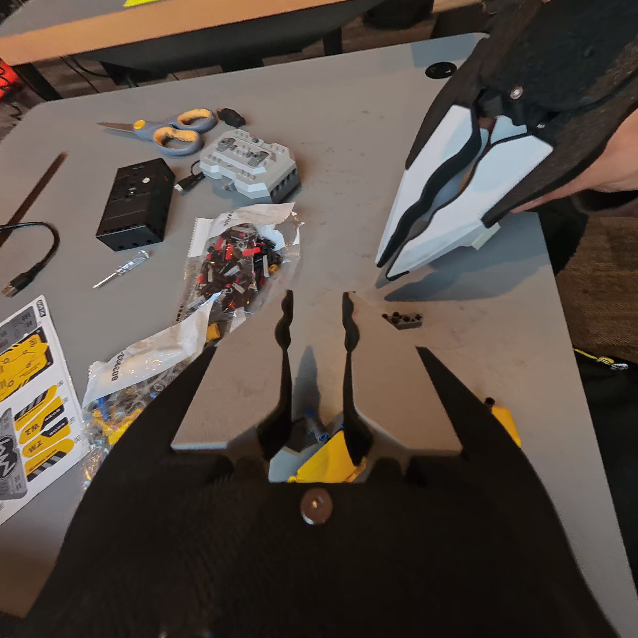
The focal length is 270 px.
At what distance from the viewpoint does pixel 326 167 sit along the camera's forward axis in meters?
0.287

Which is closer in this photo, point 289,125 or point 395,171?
point 395,171

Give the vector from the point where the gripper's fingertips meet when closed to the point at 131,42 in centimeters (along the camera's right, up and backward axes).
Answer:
(-28.1, 40.0, -24.9)

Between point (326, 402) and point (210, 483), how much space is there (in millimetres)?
134

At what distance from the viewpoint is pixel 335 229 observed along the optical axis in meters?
0.249

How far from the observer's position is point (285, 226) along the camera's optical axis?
24.0 cm

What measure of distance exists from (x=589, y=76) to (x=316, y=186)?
20.2 centimetres

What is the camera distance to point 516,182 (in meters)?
0.135

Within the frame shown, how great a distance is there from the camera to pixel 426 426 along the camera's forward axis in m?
0.068

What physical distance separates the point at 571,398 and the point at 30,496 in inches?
14.70

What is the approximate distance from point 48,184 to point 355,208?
43.1 cm

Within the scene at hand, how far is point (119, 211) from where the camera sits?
0.909ft

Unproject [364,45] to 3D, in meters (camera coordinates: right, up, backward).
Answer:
(0.263, 1.574, -1.542)

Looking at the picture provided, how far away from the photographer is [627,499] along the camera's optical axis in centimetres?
19.6

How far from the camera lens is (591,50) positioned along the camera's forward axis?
11.7 cm

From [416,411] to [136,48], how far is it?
2.092 ft

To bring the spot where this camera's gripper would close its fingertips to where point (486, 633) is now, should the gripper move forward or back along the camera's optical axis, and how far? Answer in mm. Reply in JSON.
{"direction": "back", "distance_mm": 115}

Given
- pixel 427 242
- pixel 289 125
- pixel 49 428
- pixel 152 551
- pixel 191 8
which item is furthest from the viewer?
pixel 191 8

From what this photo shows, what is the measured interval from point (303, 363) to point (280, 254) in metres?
0.105

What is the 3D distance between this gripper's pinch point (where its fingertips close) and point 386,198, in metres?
0.156

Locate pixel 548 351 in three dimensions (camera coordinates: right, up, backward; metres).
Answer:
(0.150, -0.021, -0.175)

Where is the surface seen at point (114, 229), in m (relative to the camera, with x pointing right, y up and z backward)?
(-0.206, 0.090, -0.269)

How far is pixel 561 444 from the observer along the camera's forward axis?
15.4 cm

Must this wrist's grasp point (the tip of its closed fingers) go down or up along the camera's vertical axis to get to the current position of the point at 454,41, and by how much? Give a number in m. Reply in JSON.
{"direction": "up", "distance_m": 0.339}

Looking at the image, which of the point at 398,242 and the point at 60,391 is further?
the point at 60,391

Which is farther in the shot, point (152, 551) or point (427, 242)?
point (427, 242)

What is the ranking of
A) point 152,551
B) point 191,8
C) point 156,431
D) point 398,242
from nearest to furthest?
point 152,551
point 156,431
point 398,242
point 191,8
